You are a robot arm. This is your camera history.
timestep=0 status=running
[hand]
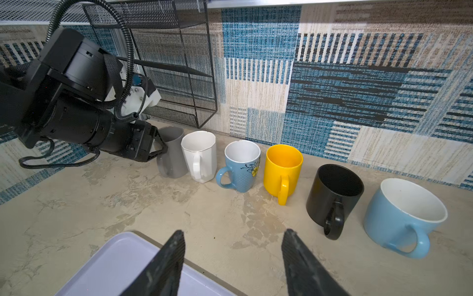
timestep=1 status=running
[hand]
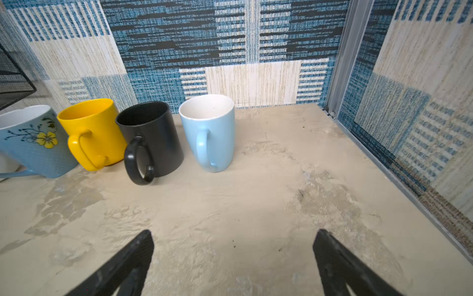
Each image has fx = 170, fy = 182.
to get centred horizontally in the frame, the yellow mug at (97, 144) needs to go right.
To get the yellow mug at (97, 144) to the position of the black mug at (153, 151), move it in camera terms 0.106 m to the right, 0.011 m down and 0.023 m back.
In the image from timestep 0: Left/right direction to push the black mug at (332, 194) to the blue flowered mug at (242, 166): left.
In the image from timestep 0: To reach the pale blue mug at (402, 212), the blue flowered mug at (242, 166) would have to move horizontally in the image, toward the right.
